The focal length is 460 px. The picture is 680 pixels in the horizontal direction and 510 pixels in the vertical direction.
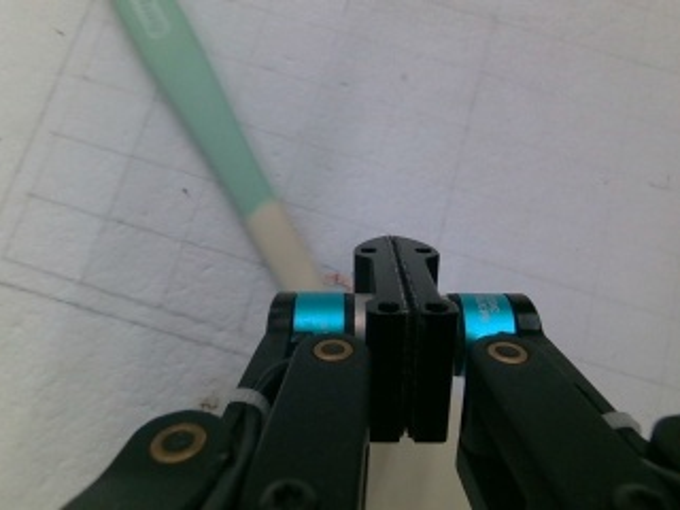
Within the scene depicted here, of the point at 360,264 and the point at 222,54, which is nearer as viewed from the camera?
the point at 360,264

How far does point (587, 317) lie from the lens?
133mm

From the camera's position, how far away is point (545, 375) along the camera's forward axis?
0.06m

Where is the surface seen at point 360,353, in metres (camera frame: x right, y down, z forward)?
(0.003, 0.014, 0.064)

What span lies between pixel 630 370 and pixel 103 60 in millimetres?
183

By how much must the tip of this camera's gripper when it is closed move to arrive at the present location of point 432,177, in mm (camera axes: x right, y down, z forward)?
(17, -31, 26)

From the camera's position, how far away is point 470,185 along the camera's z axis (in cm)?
13.9

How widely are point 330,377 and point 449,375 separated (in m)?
0.02

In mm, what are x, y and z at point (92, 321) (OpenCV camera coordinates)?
(-69, 19, 129)

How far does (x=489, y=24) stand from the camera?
0.15m

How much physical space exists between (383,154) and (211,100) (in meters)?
0.06

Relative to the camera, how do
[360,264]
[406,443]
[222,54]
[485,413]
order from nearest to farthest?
[485,413], [360,264], [406,443], [222,54]

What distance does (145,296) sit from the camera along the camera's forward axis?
0.13m

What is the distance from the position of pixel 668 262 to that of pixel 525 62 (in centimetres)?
7.6

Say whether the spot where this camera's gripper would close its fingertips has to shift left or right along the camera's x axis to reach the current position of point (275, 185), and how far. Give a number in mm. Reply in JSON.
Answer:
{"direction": "left", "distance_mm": 31}

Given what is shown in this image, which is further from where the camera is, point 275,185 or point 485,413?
point 275,185

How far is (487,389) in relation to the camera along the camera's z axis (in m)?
0.06

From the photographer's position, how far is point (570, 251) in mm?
136

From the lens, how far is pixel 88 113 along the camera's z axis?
140 mm

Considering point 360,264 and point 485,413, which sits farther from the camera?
point 360,264

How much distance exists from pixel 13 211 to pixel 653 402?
0.630 ft

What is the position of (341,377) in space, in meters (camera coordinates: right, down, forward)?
(0.000, 0.016, 0.060)

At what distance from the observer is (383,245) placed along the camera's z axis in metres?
0.09

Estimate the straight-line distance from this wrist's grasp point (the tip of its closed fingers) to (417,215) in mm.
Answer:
33

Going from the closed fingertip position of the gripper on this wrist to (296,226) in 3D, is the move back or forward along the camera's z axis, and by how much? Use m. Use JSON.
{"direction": "forward", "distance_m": 0.022}

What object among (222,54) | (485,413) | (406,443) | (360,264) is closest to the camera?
(485,413)

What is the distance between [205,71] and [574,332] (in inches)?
5.36
